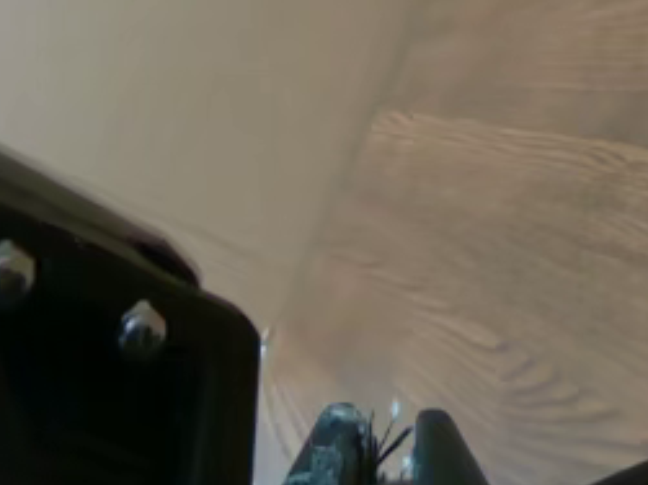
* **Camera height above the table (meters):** 0.348
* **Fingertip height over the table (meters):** 0.298
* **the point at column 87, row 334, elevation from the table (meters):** 0.330
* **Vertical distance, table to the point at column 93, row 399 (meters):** 0.326
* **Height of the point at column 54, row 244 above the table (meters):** 0.339
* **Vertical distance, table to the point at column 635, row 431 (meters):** 0.000
